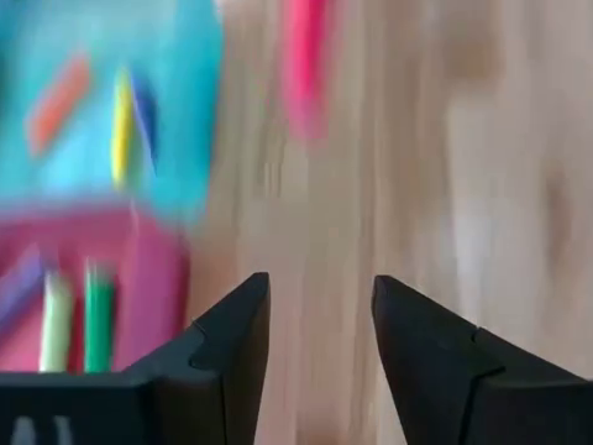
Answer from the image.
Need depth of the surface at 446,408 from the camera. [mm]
The surface at 446,408 sits about 69 mm away.

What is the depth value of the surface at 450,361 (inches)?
I'd estimate 2.7 in.

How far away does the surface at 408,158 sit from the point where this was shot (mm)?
Estimated at 238 mm.

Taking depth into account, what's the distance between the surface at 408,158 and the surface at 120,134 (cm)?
~21.4 cm

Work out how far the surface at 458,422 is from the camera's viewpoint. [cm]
It's about 6.5 cm away.

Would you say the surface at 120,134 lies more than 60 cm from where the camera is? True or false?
false

